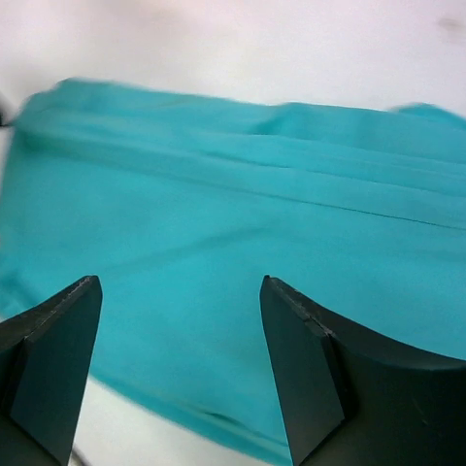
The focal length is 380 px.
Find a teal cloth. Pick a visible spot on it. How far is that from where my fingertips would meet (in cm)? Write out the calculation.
Where the fingertips would meet: at (178, 285), depth ≈ 14.9 cm
Teal cloth: at (240, 223), depth ≈ 27.7 cm
Ahead = object depth - fingertip depth = 27.7 - 14.9 = 12.8 cm
Right of the fingertips ≈ 4.5 cm
Down from the fingertips ≈ -2.6 cm
Total distance = √(ahead² + right² + down²) = √(12.8² + 4.5² + (-2.6)²) = 13.8 cm
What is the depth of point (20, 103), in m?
0.373
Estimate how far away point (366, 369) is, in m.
0.062
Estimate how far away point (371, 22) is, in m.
0.298
